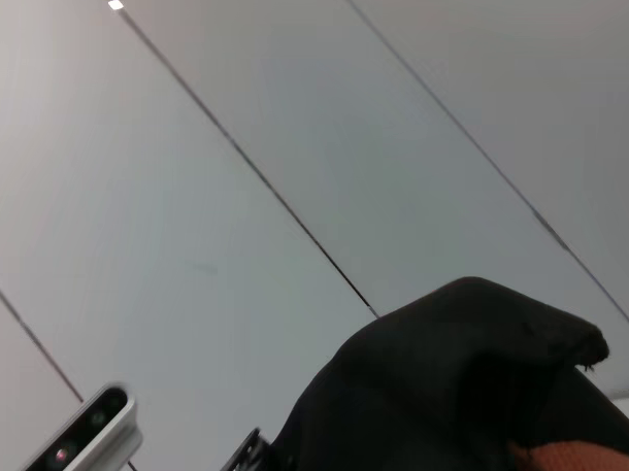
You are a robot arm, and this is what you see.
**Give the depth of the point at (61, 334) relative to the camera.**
Its depth is about 0.839 m.

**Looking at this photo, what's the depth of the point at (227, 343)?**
I'd say 0.903 m.

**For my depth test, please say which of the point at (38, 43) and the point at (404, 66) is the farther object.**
The point at (38, 43) is further away.

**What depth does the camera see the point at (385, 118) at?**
Close to 0.699 m.

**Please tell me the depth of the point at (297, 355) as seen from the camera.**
Estimated at 0.929 m.

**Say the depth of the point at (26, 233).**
The depth is 0.868 m.

